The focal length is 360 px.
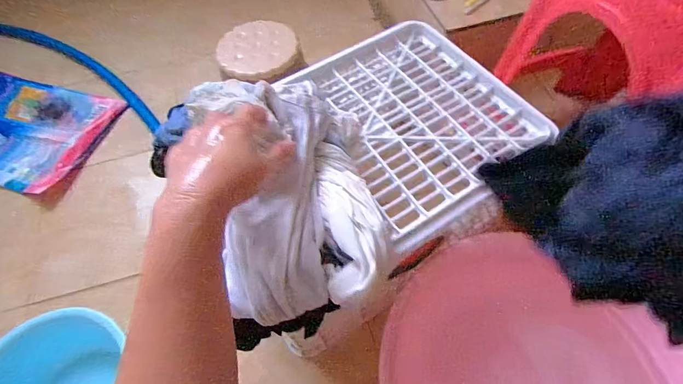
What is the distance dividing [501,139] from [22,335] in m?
0.782

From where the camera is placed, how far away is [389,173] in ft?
1.609

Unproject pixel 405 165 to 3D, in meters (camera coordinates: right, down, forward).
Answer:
(0.089, -0.037, 0.498)

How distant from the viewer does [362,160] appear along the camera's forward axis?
49.4cm

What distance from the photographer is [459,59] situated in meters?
0.597

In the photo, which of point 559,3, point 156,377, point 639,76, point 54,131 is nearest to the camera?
point 156,377

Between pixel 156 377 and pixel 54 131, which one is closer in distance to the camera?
pixel 156 377

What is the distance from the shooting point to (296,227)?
36.2cm

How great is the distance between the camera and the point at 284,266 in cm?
33.9

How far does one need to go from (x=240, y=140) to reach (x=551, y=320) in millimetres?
530

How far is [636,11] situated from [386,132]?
0.324 m

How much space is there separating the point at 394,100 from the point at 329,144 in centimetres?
16.9

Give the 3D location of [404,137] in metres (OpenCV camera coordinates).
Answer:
(0.091, -0.080, 0.520)

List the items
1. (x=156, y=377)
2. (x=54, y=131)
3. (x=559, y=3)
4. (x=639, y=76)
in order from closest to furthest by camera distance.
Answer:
(x=156, y=377) < (x=639, y=76) < (x=559, y=3) < (x=54, y=131)

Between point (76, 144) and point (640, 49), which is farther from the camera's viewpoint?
point (76, 144)

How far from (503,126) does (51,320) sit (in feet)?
2.567

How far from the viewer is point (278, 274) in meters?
0.336

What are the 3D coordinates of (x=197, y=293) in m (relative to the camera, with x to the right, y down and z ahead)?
(-0.093, 0.065, 0.232)

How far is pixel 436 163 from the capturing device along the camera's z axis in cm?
49.9

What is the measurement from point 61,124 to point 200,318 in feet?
3.403

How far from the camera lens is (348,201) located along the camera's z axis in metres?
0.374

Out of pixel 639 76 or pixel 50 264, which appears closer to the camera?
pixel 639 76

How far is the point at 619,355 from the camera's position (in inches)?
19.89
